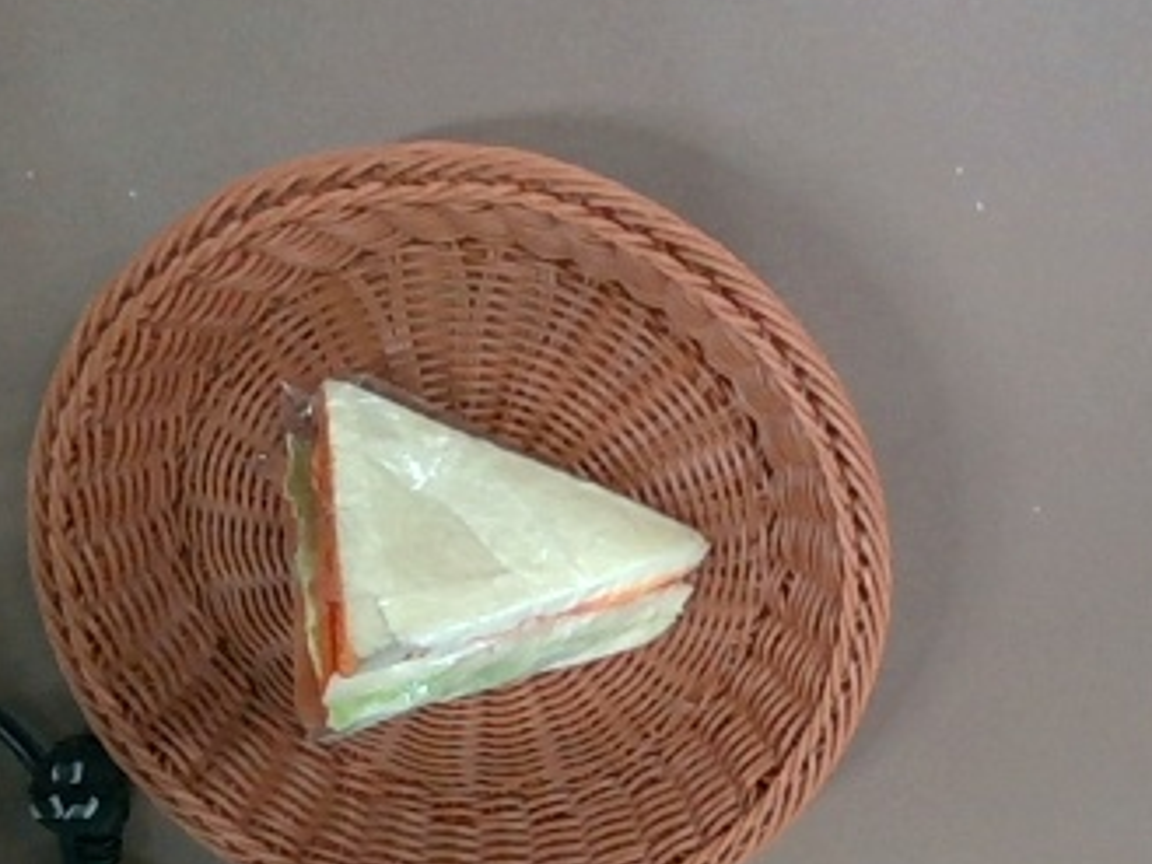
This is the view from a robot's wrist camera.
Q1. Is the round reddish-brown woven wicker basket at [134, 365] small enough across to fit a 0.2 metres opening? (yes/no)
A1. no

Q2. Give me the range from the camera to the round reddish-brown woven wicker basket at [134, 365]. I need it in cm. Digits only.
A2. 44.9

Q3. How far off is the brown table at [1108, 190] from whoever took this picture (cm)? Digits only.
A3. 46.0

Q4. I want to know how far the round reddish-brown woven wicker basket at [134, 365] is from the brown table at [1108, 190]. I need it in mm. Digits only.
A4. 332

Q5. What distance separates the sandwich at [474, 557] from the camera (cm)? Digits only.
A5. 42.3

